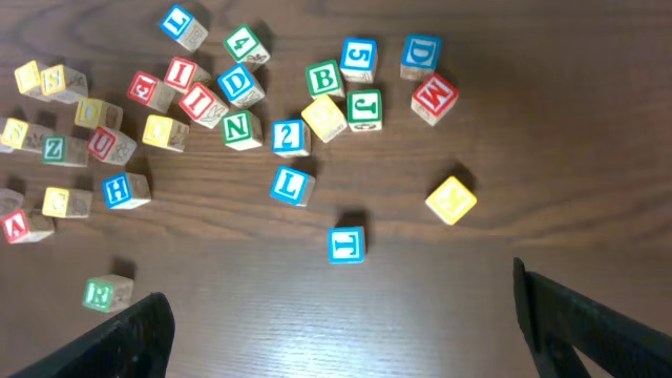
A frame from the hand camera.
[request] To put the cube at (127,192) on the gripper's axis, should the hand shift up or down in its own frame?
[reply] down
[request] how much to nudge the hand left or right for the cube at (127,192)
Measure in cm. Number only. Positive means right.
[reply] -21.2
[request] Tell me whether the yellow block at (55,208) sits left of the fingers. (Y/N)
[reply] Y
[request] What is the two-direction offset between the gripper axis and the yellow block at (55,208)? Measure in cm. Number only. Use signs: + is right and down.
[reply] -30.0, 10.0
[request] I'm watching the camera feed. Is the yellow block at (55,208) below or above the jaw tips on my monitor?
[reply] above
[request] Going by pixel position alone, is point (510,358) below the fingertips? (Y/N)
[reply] Y
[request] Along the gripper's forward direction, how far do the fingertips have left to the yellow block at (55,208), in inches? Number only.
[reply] 9.7
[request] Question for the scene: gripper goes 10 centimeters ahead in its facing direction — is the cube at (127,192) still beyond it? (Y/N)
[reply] Y
